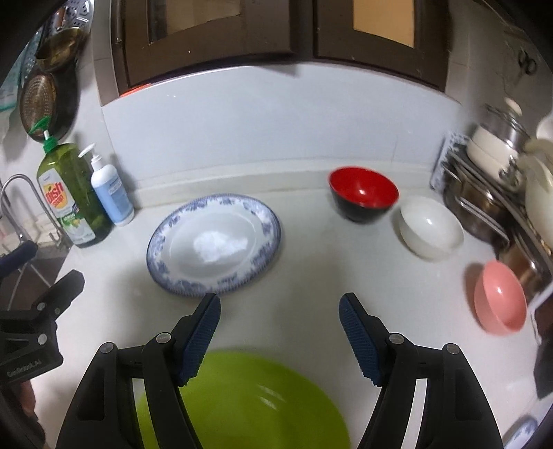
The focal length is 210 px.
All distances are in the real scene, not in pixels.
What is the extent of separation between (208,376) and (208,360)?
1.8 centimetres

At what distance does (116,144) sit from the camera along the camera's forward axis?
0.279m

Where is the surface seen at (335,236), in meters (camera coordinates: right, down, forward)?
(0.084, -0.001, 0.313)

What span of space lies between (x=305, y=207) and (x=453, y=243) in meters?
0.260

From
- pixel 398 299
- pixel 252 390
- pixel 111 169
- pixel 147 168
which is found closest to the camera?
pixel 252 390

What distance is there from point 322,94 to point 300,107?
0.141 feet

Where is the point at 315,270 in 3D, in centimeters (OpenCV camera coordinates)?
(4.7, 4.5, 27.2)

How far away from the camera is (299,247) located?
0.985 ft

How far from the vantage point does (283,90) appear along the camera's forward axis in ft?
0.887

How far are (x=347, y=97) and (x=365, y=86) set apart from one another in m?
0.039

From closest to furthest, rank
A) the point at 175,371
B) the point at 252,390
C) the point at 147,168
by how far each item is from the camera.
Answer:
the point at 175,371
the point at 252,390
the point at 147,168

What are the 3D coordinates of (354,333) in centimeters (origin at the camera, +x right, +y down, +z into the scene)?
(3.4, 4.5, 8.7)

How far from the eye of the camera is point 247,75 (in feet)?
0.809

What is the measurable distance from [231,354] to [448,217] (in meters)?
0.379

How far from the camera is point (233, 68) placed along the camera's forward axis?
234 millimetres

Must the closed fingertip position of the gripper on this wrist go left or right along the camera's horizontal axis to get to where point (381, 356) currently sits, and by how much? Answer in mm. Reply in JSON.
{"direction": "right", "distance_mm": 37}

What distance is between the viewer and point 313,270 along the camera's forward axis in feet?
0.893

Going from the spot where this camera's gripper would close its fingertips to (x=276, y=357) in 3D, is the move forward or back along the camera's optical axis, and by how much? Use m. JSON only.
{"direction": "forward", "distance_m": 0.069}

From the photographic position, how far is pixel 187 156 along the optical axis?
33.3 centimetres

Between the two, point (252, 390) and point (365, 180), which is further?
point (365, 180)

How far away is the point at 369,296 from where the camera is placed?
243 millimetres

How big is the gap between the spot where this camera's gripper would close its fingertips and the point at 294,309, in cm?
11.8

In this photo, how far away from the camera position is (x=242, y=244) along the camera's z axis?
11.94 inches

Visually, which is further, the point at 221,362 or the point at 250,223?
the point at 250,223

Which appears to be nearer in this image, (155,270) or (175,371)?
(175,371)

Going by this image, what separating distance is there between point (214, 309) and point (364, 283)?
0.212 metres

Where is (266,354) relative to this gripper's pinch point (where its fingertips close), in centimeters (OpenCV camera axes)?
(-1.5, 8.8, 7.0)
